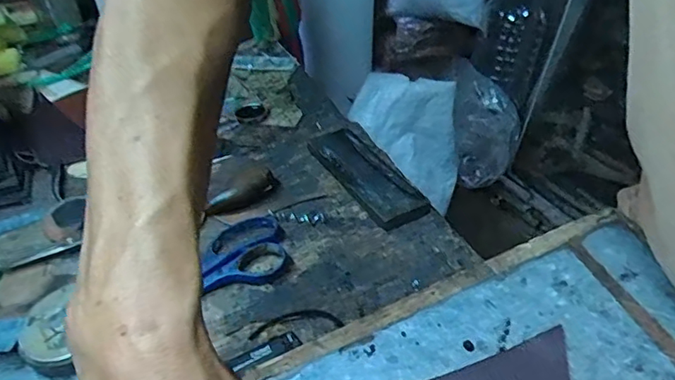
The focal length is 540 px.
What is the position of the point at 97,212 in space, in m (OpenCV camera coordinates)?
(-0.102, 0.010, 0.229)

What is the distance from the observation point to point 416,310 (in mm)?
395

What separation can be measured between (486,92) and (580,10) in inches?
12.92

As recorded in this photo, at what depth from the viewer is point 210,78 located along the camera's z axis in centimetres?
25.8

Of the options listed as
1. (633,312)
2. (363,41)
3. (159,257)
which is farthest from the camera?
(363,41)

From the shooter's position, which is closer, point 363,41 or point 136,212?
point 136,212

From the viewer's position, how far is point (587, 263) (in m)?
0.400

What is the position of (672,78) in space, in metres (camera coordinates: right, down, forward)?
(0.136, -0.045, 0.218)

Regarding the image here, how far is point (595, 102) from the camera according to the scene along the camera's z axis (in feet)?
5.558

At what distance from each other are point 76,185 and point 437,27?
143.9 centimetres

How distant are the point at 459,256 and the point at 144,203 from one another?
1.011 feet

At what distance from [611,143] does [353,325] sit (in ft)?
5.095

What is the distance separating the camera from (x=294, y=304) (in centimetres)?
44.0

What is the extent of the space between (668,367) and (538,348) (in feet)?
0.262

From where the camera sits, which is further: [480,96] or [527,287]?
[480,96]

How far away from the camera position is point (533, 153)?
1.725 meters

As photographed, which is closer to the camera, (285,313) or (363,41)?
(285,313)

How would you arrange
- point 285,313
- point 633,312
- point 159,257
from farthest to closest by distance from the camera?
point 285,313
point 633,312
point 159,257

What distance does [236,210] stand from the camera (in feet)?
1.674

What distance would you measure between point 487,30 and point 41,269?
148.2 cm

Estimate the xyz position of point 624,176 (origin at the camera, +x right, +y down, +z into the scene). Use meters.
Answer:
(0.876, -0.040, 1.645)

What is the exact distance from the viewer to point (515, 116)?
5.296ft

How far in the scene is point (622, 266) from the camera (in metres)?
0.396
